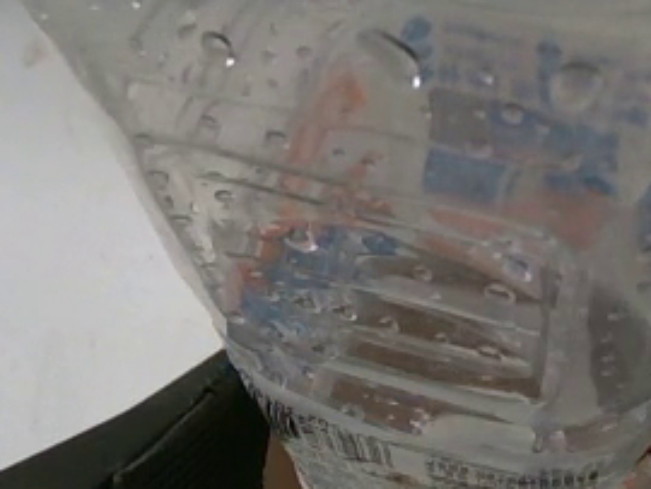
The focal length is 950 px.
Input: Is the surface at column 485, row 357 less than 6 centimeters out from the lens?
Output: no
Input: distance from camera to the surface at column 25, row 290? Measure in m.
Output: ~0.687 meters
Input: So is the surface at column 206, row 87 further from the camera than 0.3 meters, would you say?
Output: no
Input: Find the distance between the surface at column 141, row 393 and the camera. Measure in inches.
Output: ~24.5 inches
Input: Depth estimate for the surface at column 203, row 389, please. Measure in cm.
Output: ~12.4 centimeters
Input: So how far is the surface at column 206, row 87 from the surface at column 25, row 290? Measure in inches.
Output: ~23.3 inches
